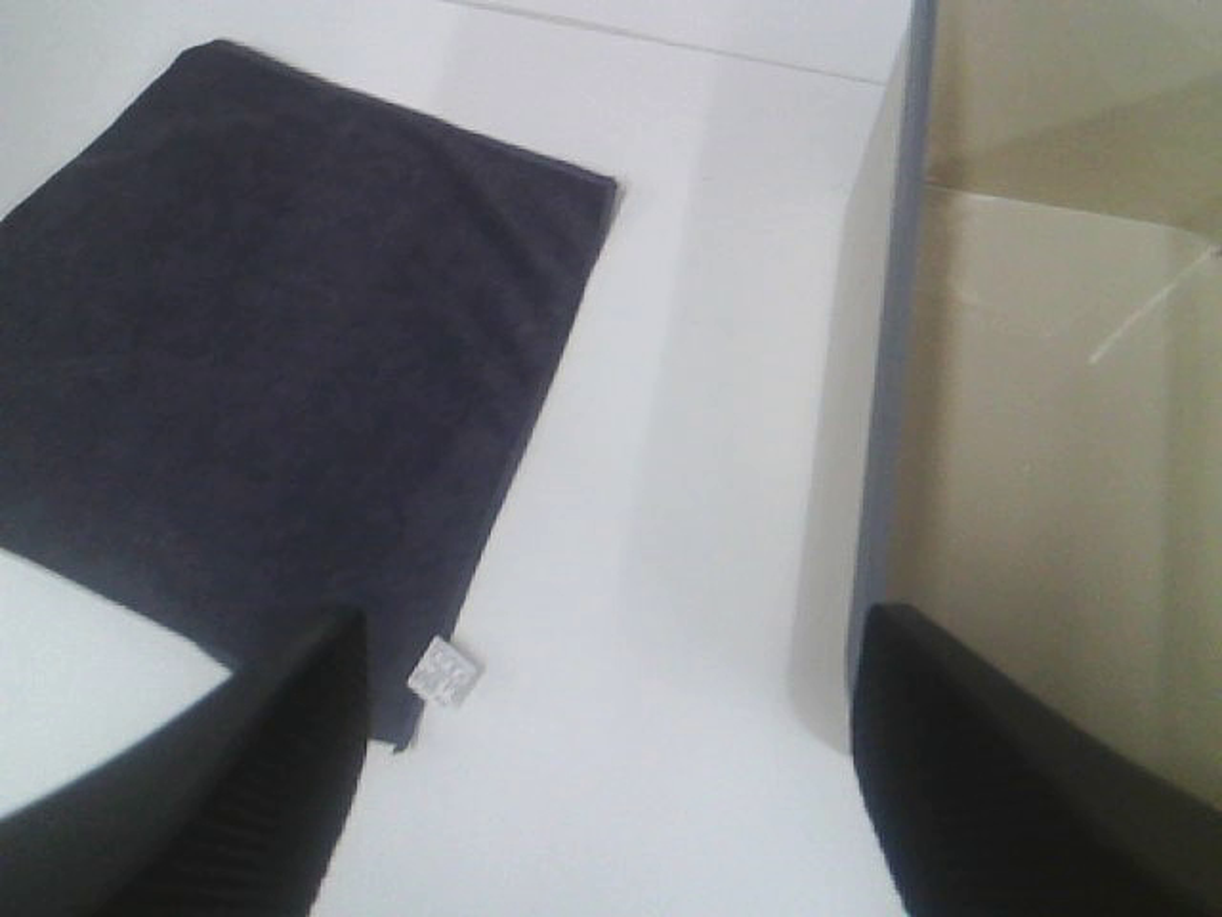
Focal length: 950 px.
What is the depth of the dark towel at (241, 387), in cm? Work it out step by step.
Actual size ≈ 31.2 cm
Edge pixels: (151, 615), (358, 95)
Size in the image = √((358 − 151)² + (615 − 95)²) = 560 px
Distance from the camera = focal length × actual size ÷ size in the image = 950 × 31.2 ÷ 560 = 52.9 cm
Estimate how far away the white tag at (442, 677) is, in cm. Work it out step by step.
Actual size ≈ 2.7 cm
Edge pixels: (429, 700), (459, 651)
Size in the image = √((459 − 429)² + (700 − 651)²) = 57 px
Distance from the camera = focal length × actual size ÷ size in the image = 950 × 2.7 ÷ 57 = 45.0 cm
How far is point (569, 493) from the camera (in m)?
0.50
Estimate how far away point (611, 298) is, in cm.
53.5
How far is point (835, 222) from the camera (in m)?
0.55
